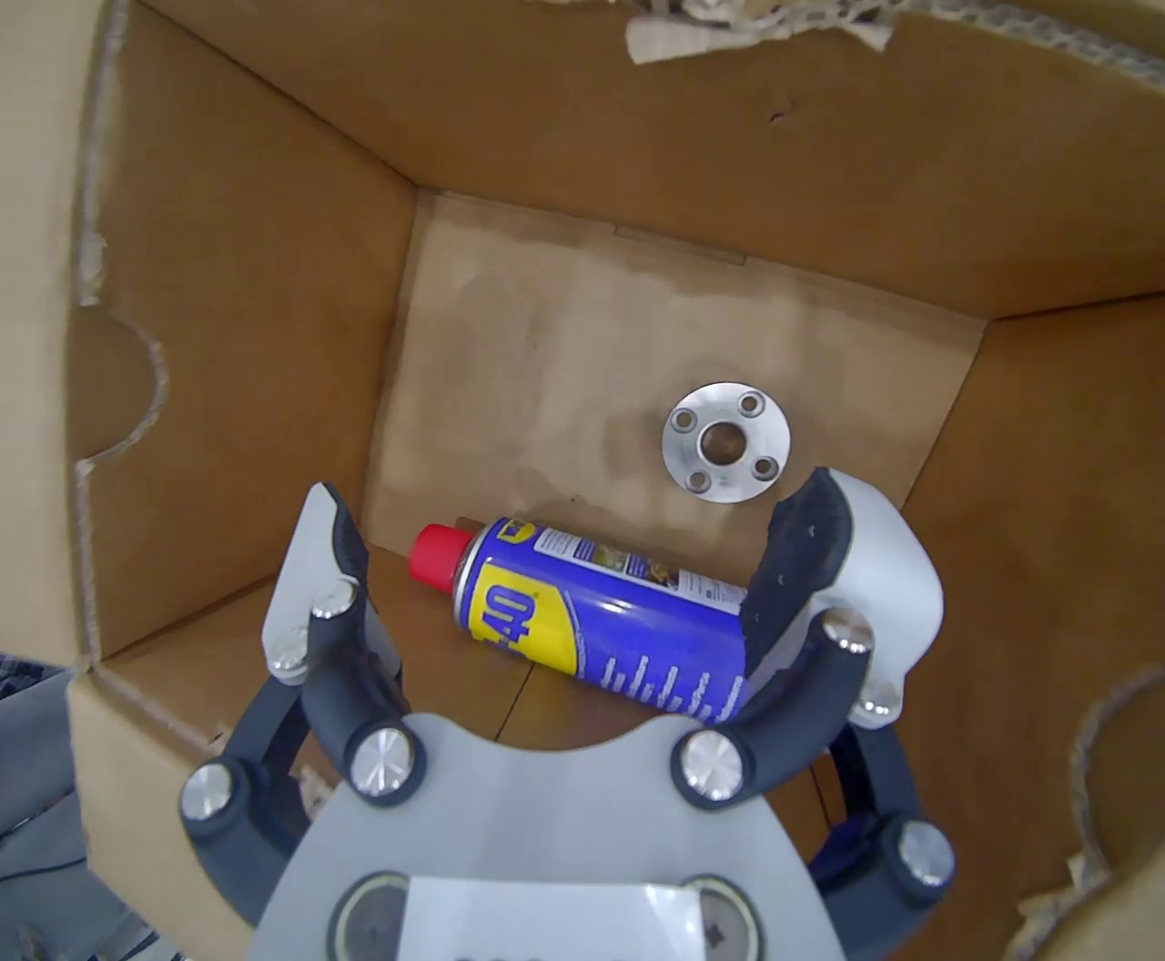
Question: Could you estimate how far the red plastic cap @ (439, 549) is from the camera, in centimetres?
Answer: Close to 21.9 centimetres.

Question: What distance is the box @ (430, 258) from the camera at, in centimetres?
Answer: 23.5 centimetres or so.

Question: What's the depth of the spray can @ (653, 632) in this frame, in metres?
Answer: Depth: 0.180 metres.

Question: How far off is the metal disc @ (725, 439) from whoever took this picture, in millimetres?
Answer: About 198 millimetres.

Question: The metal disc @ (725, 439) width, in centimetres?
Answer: Somewhere near 5.5 centimetres.

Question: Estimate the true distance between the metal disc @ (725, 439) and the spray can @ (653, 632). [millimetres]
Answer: My estimate is 91 millimetres.

